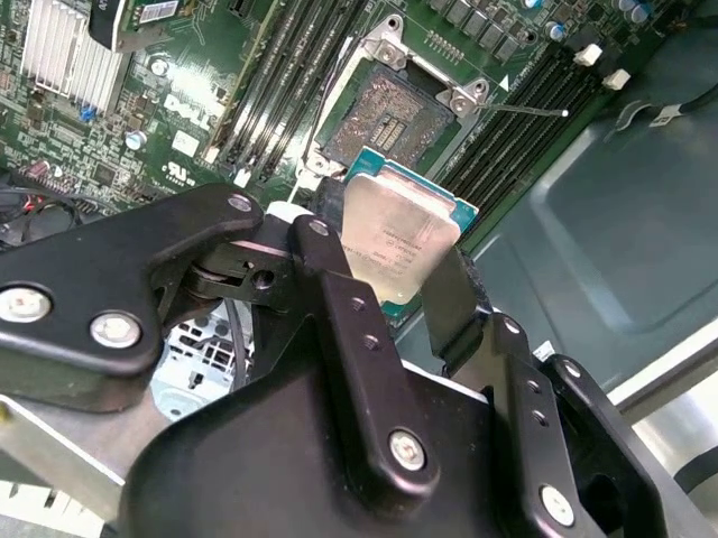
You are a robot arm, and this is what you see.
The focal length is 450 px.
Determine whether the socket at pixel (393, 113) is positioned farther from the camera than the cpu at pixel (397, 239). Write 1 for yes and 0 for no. 1
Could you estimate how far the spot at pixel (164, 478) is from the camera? 51 mm.
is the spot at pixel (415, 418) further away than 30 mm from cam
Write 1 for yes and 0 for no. 1
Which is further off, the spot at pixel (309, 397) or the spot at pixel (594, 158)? The spot at pixel (594, 158).
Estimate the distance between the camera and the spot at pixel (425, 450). 63 mm.
